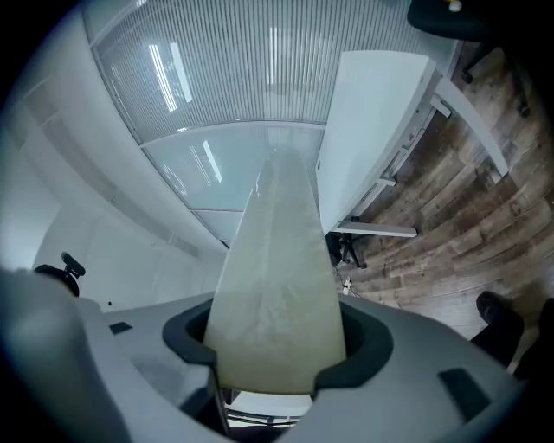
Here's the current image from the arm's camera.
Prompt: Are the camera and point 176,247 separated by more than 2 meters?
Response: yes

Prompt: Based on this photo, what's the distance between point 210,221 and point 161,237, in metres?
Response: My estimate is 1.25 meters.

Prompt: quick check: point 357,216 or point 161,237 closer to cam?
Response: I'd say point 357,216.

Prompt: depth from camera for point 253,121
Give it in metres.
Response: I'd estimate 0.70 meters.

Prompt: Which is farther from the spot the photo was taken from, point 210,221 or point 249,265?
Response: The farther one is point 210,221.

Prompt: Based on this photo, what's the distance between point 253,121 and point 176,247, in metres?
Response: About 3.02 meters.

